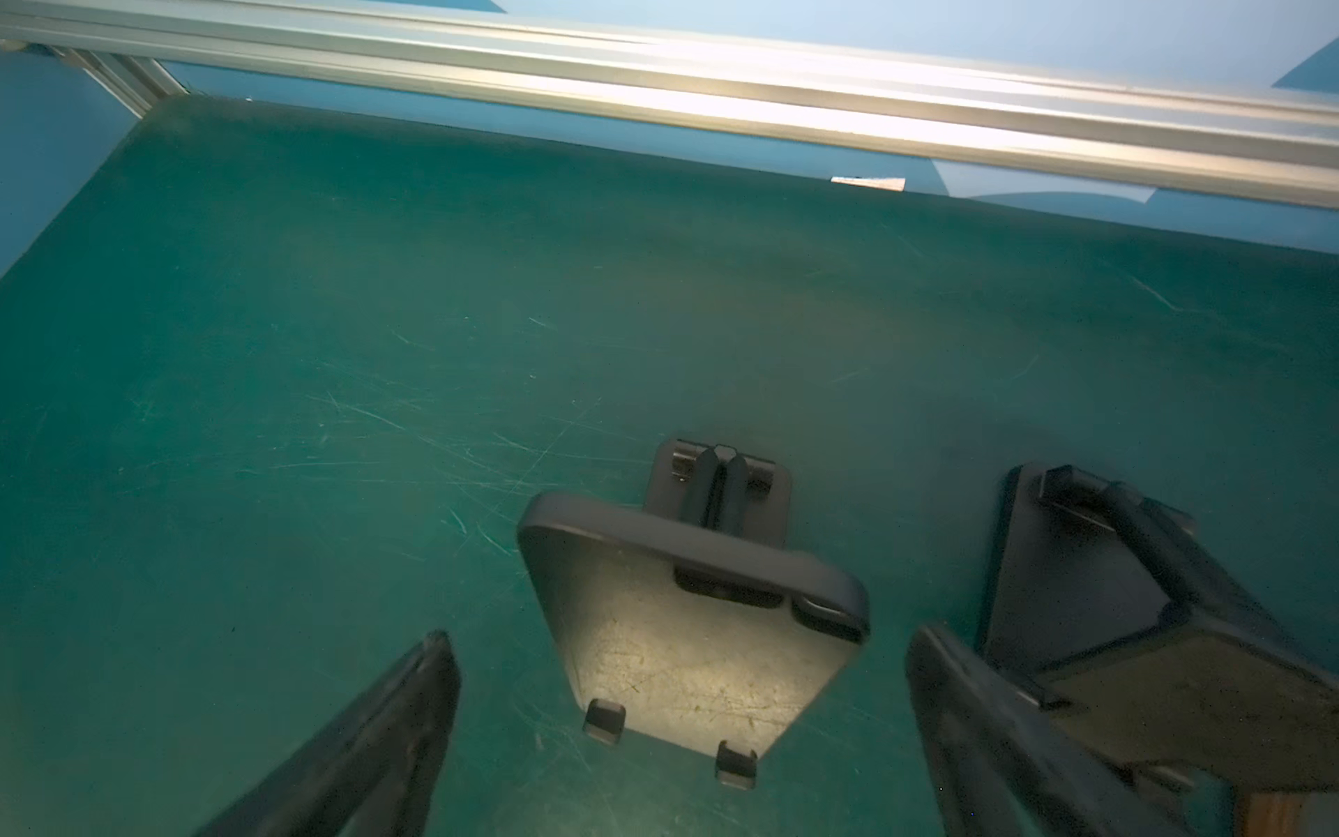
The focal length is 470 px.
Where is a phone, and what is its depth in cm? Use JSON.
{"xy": [651, 623], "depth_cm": 10.8}
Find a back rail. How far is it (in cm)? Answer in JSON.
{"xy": [724, 95], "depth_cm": 25.4}
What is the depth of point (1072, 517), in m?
0.222
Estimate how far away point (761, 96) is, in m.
0.250
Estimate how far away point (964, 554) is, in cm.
22.5
